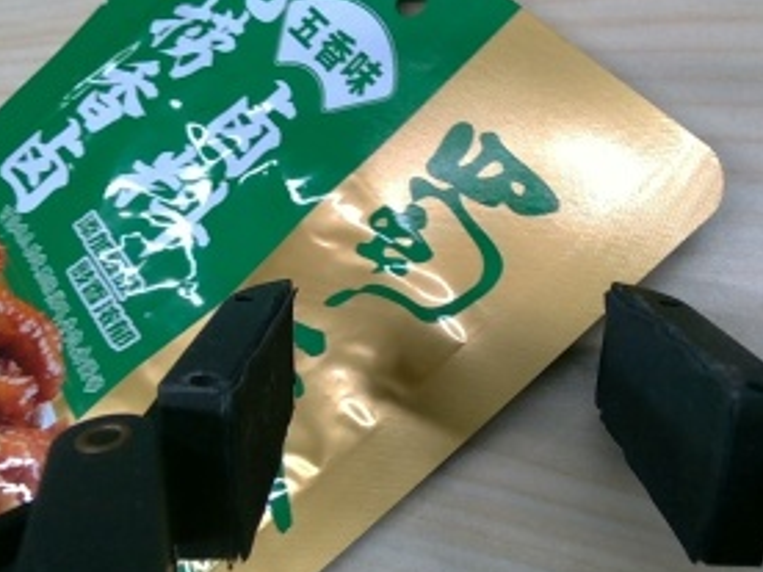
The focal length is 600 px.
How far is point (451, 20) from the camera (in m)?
0.136
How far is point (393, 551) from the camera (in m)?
0.116
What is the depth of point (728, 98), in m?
0.121
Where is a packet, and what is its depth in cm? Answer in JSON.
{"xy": [311, 117], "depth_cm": 14.2}
